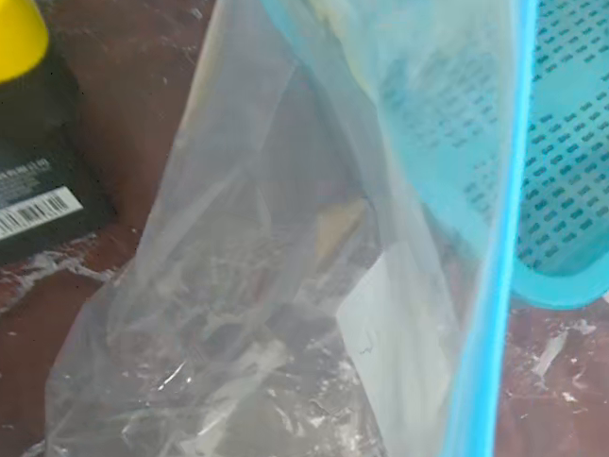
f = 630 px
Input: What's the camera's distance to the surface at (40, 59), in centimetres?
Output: 28.9 centimetres.
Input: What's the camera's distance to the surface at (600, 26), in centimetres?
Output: 44.4 centimetres.
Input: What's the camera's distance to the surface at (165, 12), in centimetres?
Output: 48.0 centimetres.
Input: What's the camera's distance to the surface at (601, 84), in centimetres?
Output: 42.1 centimetres.
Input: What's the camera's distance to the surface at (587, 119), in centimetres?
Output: 41.0 centimetres.
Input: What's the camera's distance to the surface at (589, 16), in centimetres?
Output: 44.9 centimetres.
